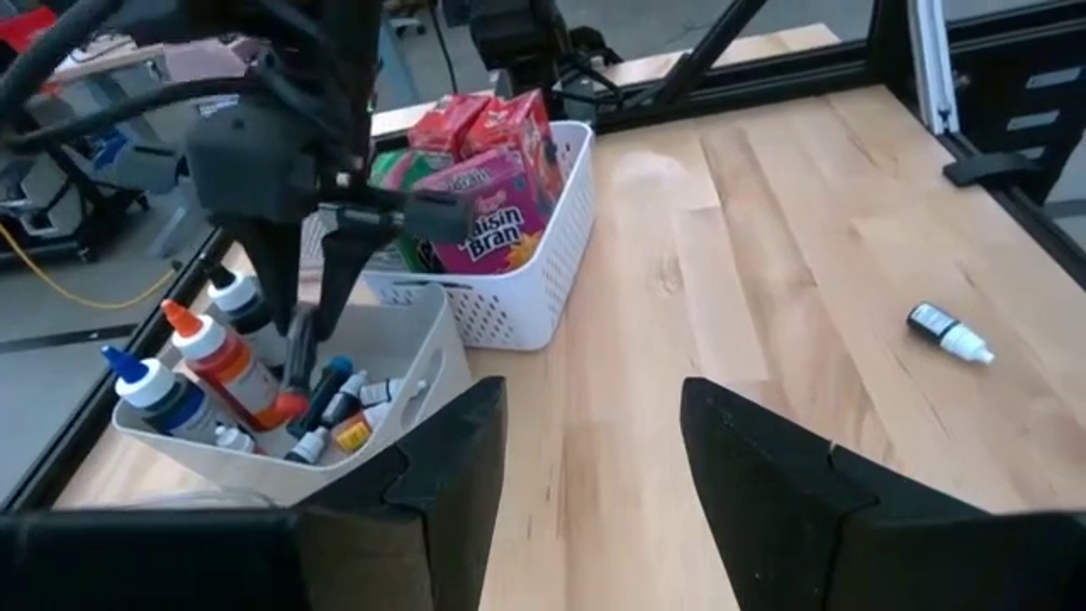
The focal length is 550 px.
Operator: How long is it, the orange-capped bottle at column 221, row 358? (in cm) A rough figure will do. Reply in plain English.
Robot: Approximately 12cm.
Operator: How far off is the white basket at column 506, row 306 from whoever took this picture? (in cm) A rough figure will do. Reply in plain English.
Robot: Roughly 37cm from the viewpoint.
